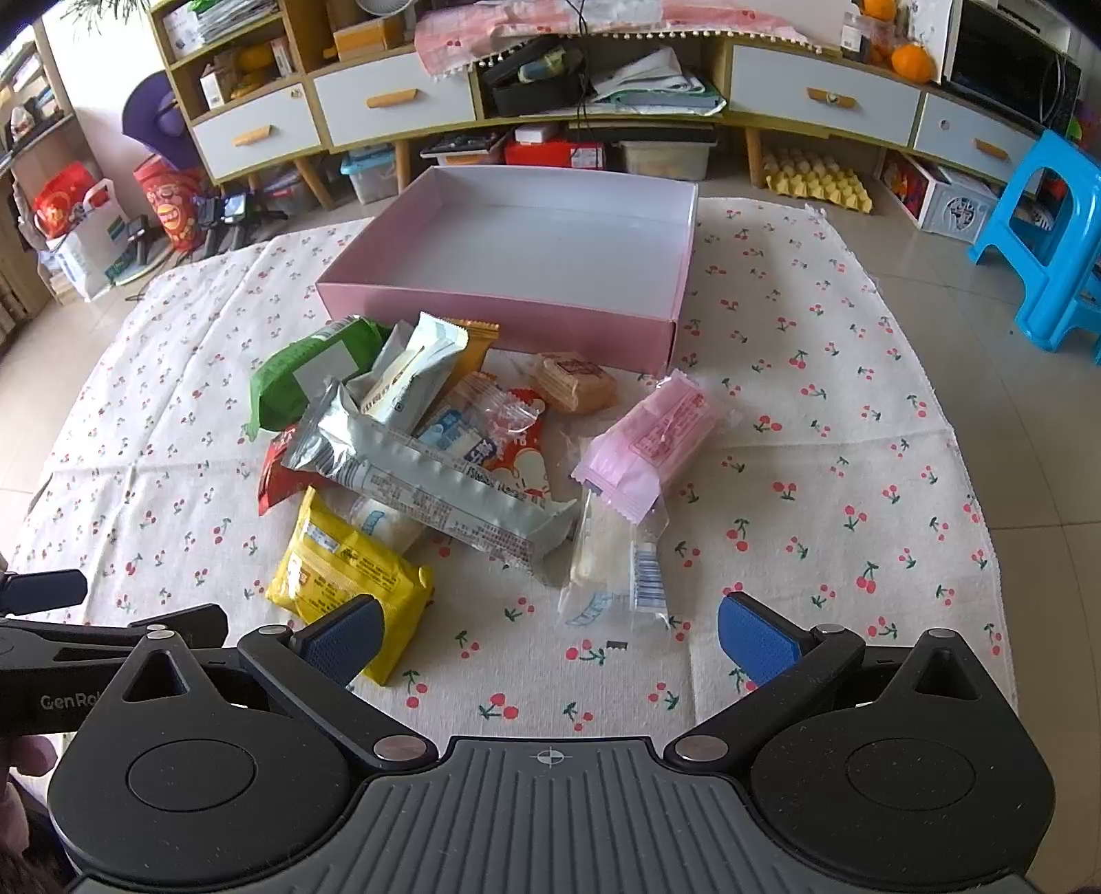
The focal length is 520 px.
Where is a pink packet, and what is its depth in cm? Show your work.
Pixel: (653, 437)
Endpoints: (620, 419), (681, 467)
Span in the image = √((681 − 620)² + (467 − 419)²) = 78 px
Actual span ≈ 3.6 cm
Distance = focal length × actual span ÷ span in the image = 520 × 3.6 ÷ 78 = 24.0 cm
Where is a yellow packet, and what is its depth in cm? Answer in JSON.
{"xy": [344, 578], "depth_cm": 21.8}
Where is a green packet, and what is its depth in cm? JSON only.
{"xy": [303, 375], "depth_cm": 26.7}
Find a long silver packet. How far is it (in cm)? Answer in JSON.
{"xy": [440, 482], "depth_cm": 22.2}
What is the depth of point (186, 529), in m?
0.271
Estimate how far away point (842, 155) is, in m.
1.060
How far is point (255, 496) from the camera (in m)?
0.278
